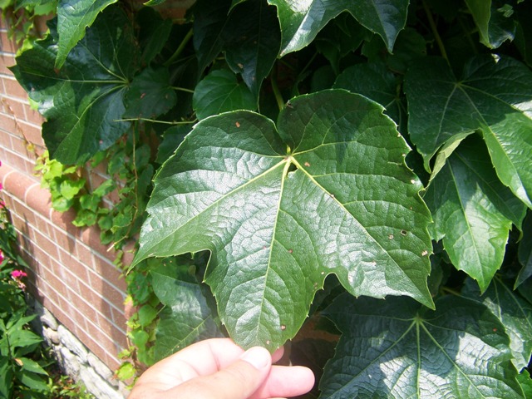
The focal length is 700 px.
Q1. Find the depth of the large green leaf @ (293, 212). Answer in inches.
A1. 18.1 inches

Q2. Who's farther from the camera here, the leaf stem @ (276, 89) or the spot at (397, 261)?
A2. the leaf stem @ (276, 89)

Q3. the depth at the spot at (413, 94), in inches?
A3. 18.9 inches

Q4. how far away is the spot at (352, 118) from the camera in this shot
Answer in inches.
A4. 17.4 inches

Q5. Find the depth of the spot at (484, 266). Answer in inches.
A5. 18.1 inches

